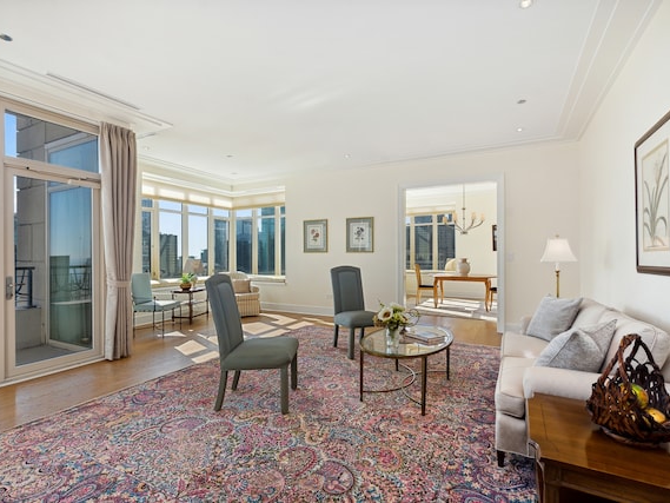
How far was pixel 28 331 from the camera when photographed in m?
3.48

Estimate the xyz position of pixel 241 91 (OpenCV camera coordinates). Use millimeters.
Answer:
(-929, -1600, 3417)

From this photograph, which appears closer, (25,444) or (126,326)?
(25,444)

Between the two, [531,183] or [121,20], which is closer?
[121,20]

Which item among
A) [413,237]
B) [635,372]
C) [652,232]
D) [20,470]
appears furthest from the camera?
[413,237]

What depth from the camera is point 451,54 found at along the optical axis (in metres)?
2.79

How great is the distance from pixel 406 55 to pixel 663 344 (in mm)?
2558

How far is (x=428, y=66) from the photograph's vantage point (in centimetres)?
296

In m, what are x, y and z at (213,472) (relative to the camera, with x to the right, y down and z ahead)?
(-0.69, 1.25, 1.94)

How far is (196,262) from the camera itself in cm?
638

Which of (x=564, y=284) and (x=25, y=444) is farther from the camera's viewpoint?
(x=564, y=284)

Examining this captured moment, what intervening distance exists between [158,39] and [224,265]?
5.95m

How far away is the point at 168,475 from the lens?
1.92 metres

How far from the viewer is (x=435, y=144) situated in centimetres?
508

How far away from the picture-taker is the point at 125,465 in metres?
2.00

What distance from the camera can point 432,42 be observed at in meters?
2.63

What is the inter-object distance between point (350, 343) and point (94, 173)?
353 centimetres

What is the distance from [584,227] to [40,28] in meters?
5.88

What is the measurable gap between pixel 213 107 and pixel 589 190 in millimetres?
4542

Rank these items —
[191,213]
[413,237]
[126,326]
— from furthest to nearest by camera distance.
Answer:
[413,237] → [191,213] → [126,326]

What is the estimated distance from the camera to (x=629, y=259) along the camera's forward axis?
287cm

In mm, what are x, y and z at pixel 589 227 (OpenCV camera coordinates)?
(3128, -290, 4231)

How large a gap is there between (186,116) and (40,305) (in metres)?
2.58
